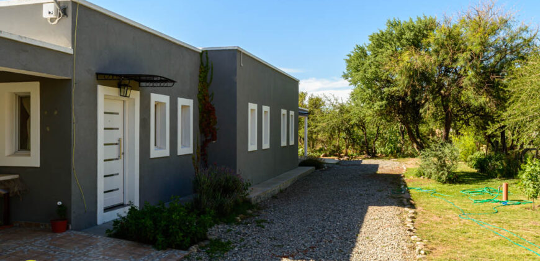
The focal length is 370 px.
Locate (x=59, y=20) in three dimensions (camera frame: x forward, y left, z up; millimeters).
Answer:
(5344, 3012, 1571)

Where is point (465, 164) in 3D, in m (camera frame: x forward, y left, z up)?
(17.86, -9.38, -1.62)

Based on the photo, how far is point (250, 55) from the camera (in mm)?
10273

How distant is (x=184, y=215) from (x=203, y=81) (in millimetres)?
4552

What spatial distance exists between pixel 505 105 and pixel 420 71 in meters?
2.94

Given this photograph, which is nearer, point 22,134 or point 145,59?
point 22,134

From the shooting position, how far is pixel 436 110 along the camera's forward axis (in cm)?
1441

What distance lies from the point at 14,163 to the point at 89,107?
1.36m

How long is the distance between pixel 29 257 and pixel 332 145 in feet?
70.2

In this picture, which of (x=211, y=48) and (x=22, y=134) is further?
(x=211, y=48)

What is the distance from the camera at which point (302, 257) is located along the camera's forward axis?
17.4 feet

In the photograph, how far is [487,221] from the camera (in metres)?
7.30

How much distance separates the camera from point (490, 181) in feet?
40.6

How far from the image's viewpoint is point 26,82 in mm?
5441

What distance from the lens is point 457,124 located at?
15.5 m

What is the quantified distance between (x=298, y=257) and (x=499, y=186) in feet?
25.8

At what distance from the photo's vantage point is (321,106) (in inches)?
1044

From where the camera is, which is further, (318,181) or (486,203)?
(318,181)

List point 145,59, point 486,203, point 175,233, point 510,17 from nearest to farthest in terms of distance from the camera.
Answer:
1. point 175,233
2. point 145,59
3. point 486,203
4. point 510,17

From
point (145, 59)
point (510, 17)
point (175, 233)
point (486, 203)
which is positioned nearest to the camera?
point (175, 233)

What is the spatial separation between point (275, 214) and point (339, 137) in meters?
16.4

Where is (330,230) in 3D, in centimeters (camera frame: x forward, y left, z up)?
(685, -111, -183)

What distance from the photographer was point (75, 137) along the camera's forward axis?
537 centimetres
